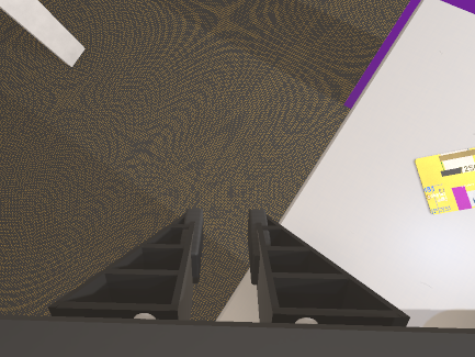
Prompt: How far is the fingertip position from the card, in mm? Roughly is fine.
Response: 279 millimetres.

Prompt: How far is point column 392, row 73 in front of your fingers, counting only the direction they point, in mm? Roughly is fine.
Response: 237 millimetres.

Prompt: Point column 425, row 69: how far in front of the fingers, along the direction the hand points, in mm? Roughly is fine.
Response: 235 millimetres.

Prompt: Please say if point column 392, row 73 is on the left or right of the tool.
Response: Right.

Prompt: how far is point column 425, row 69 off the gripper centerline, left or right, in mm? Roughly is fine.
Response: Right by 199 millimetres.

